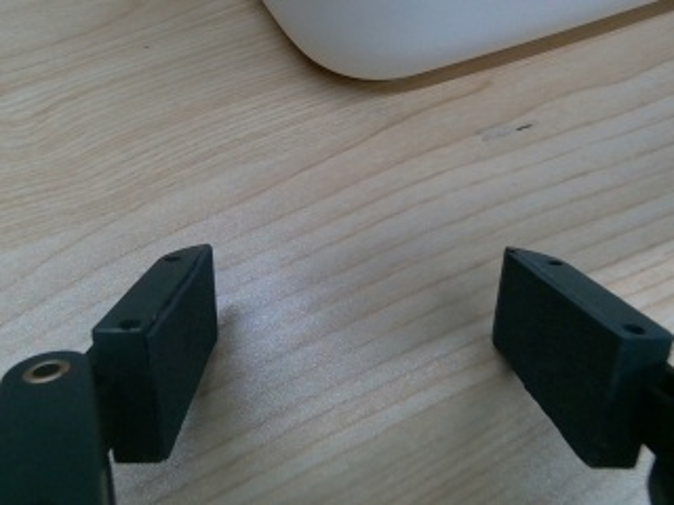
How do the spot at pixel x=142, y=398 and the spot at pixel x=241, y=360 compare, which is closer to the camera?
Closer: the spot at pixel x=142, y=398

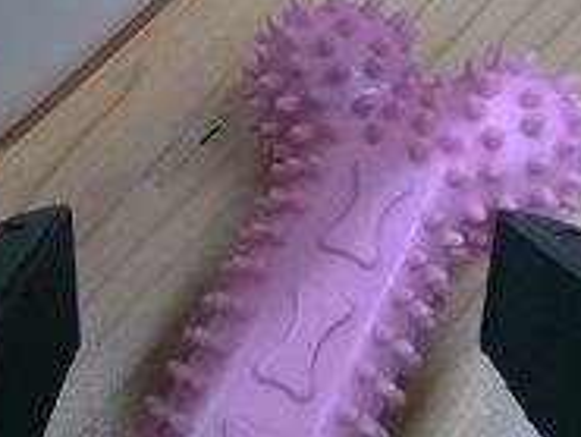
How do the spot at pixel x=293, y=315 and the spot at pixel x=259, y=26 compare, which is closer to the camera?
Closer: the spot at pixel x=293, y=315

